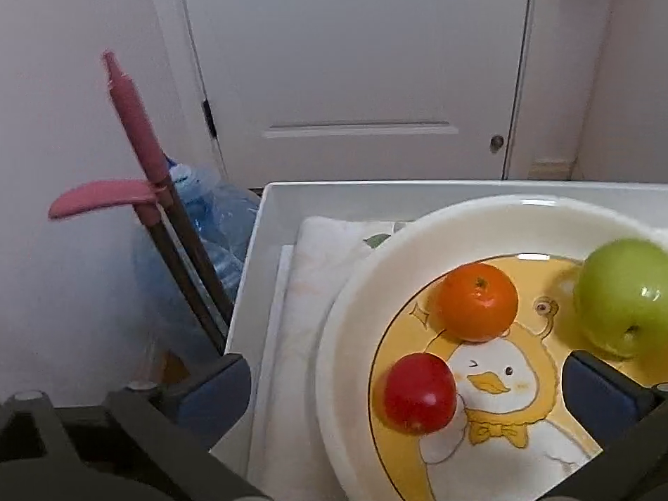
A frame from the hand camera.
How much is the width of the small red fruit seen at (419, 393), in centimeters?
3.0 centimeters
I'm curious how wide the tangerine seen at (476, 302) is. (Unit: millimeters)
39 millimeters
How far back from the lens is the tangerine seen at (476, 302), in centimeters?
22.5 centimeters
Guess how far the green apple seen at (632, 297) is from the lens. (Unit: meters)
0.206 meters
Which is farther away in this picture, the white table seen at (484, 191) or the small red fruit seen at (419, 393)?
The white table
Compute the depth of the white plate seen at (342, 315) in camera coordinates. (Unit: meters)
0.216 meters
